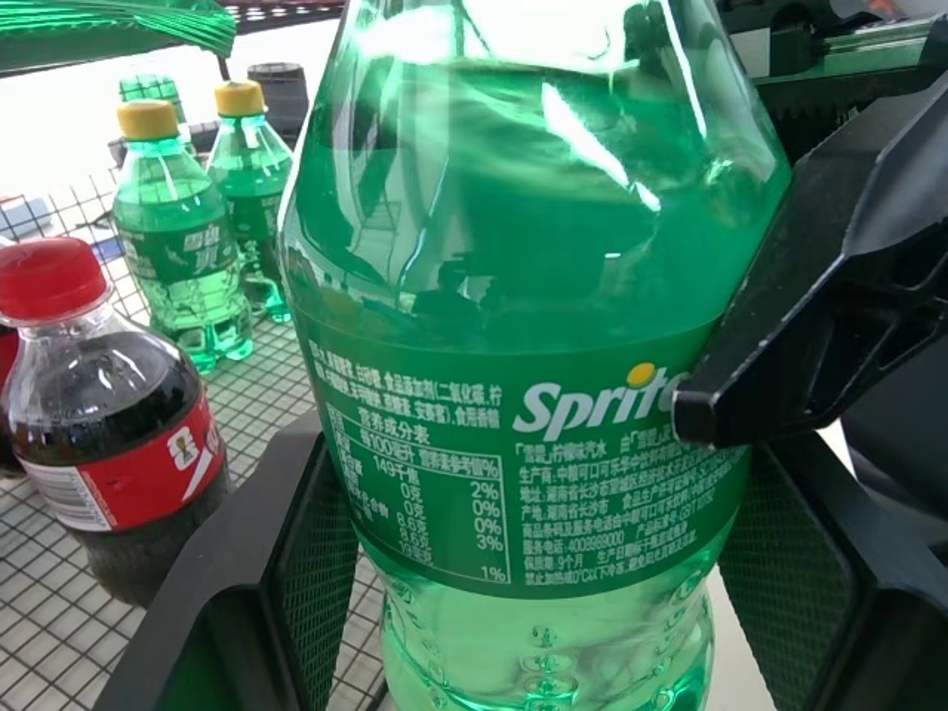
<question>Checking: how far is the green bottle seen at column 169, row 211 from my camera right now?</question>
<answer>Approx. 315 mm.</answer>
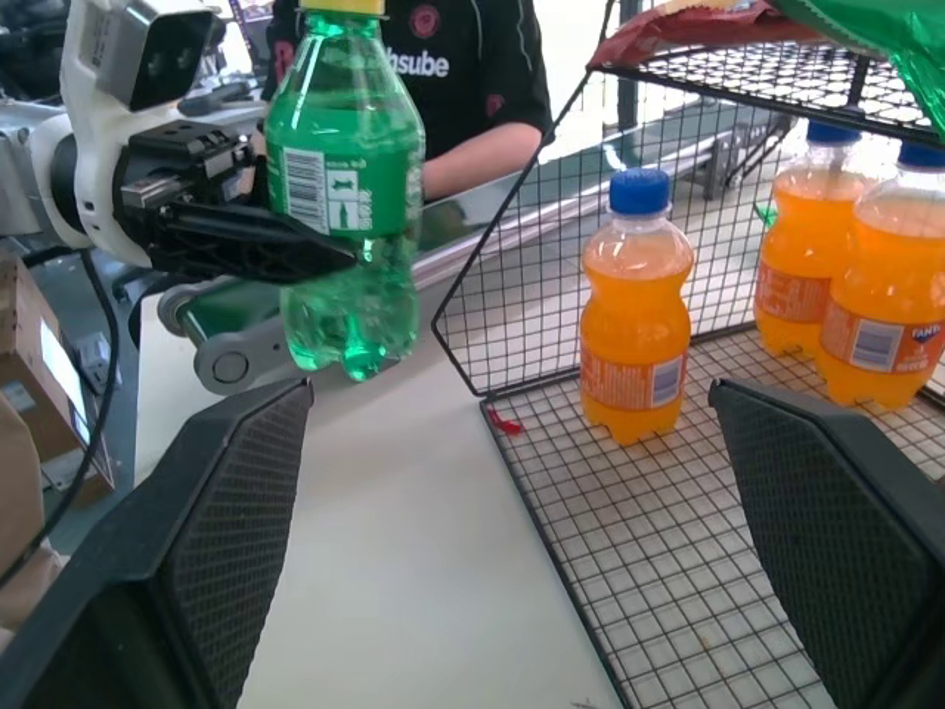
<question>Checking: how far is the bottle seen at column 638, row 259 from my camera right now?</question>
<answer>Approx. 296 mm.</answer>
